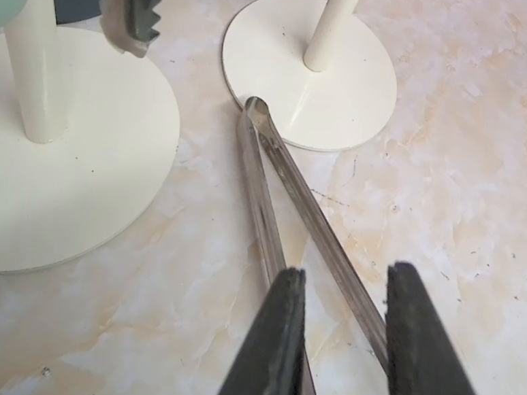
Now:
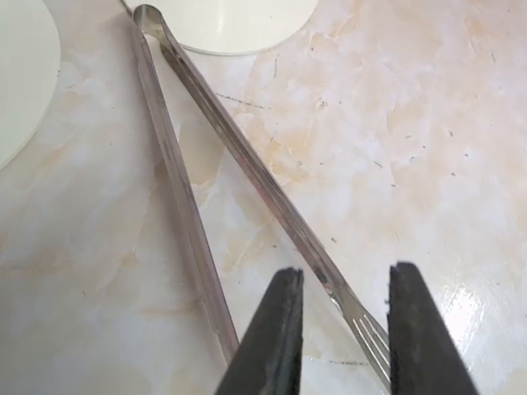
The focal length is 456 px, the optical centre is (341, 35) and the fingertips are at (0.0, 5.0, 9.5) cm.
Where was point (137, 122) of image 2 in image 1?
[236, 201]
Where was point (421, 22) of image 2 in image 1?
[484, 141]
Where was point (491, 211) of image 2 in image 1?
out of view
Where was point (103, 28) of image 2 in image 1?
[213, 113]
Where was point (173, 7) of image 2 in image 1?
[274, 101]
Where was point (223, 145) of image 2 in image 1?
[308, 235]
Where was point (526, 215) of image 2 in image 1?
out of view
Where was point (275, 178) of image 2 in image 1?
[356, 272]
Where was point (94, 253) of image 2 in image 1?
[193, 322]
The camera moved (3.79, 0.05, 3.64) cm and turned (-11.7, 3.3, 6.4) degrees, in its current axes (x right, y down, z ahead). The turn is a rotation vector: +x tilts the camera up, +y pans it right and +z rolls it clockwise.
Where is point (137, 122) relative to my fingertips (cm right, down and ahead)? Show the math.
Match in image 1: (236, 201)
Lens distortion: small
Corrected for the turn = (236, 201) rotated by (11.7, -3.3, -6.4) degrees = (228, 115)
Parallax in x = 228 - 137 = 91 px
Pixels from centre = 228 - 341 = -113 px
Depth = (focal length × move right - pixels from centre × move ahead) / parallax = (456 × 3.79 - (-113) × 3.64) / 91 = (1728.24 - (-411.32)) / 91 = 2139.56 / 91 = 23.5 cm
Right of the camera ≈ -10.5 cm
Down from the camera ≈ 4.2 cm
From the fingertips = (right, down, depth) - fingertips = (-10.5, 4.2, 23.5) - (0.0, 5.0, 9.5) = (-10.5, -0.8, 14.0) cm
Between the fingers? no
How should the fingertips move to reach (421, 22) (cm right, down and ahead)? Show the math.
Match in image 1: (484, 141)
Lens distortion: small
Corrected for the turn = (484, 141) rotated by (11.7, -3.3, -6.4) degrees = (458, 31)
Parallax in x = 458 - 421 = 37 px
Pixels from centre = 458 - 341 = 117 px
Depth = (focal length × move right - pixels from centre × move ahead) / parallax = (456 × 3.79 - 117 × 3.64) / 37 = (1728.24 - 425.88) / 37 = 1302.36 / 37 = 35.2 cm
Right of the camera = (x - centre x) × depth / focal length = (421 - 341) × 35.2 / 456 = 6.2 cm
Down from the camera = (y - centre y) × depth / focal length = (22 - 35) × 35.2 / 456 = -1.0 cm
From the fingertips = (right, down, depth) - fingertips = (6.2, -1.0, 35.2) - (0.0, 5.0, 9.5) = (6.2, -6.0, 25.7) cm
Between the fingers? no
